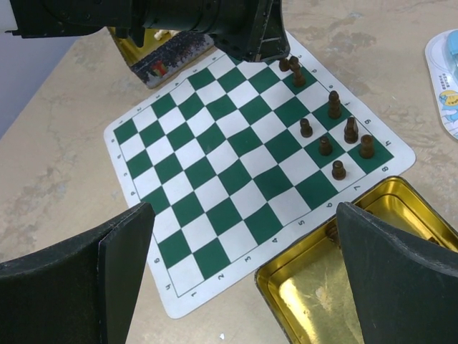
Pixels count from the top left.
<question>I need to line up with the small dark brown pawn at [350, 132]. How far sideways? Use m.</question>
<answer>right 0.118 m</answer>
<question>Is the gold tin at [301, 279] right of the gripper or left of it?</question>
<answer>right</answer>
<question>What is the Euclidean distance from the gripper fingertips to the board at [215, 159]? Use m.</question>
<answer>about 0.278 m</answer>
